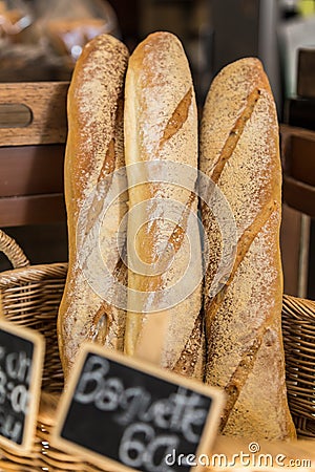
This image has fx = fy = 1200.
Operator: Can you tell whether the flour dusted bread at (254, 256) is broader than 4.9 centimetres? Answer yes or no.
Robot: Yes.
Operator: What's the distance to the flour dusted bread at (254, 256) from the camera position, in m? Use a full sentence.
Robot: The z-distance from the camera to the flour dusted bread at (254, 256) is 1.166 metres.
